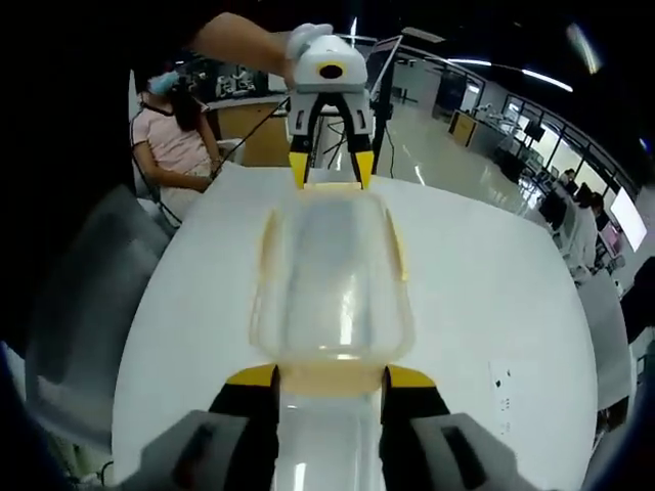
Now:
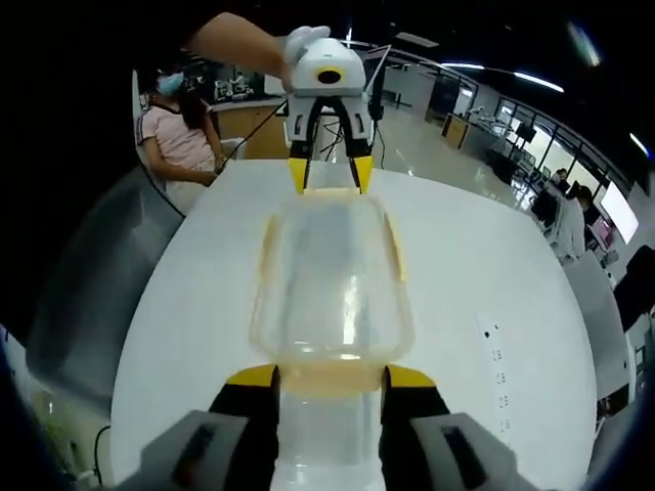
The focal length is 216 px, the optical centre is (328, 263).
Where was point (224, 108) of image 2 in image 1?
[224, 106]
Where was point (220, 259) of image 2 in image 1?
[205, 298]
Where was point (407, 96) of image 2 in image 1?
[413, 92]
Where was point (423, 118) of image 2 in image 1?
[429, 114]
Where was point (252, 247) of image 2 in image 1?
[240, 284]
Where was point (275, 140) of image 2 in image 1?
[276, 139]
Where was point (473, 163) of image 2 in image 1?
[480, 160]
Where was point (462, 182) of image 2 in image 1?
[469, 181]
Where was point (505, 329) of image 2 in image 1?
[515, 370]
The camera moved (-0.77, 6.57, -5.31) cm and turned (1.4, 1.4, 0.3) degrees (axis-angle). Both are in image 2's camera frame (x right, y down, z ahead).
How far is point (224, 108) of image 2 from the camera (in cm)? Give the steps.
Match in image 1: (224, 106)
Lens distortion: too large to triangulate
Depth by eye ≈ 135.5 cm
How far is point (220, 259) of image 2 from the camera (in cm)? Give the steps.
Match in image 1: (205, 298)
Lens distortion: too large to triangulate
Depth by eye ≈ 32.3 cm
